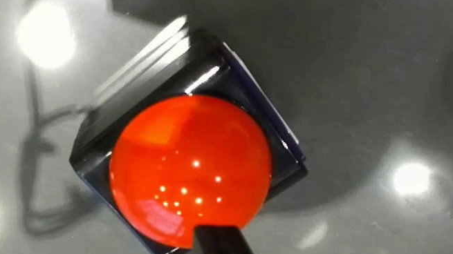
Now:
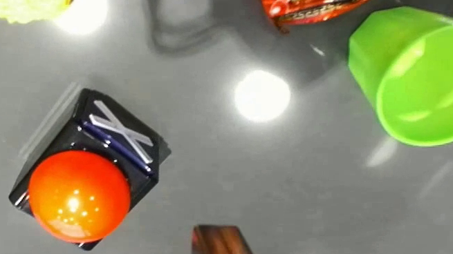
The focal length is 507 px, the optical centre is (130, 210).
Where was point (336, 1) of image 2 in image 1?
out of view
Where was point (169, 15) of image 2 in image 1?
out of view
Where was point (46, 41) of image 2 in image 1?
out of view
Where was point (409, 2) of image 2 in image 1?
out of view
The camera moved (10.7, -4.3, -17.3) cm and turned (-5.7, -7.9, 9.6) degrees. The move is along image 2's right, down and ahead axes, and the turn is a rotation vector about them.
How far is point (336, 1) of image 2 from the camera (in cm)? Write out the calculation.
In image 1: out of view, so can't triangulate
Estimated depth ≈ 39.6 cm
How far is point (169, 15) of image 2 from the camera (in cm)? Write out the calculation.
In image 1: out of view, so can't triangulate
Estimated depth ≈ 43.9 cm
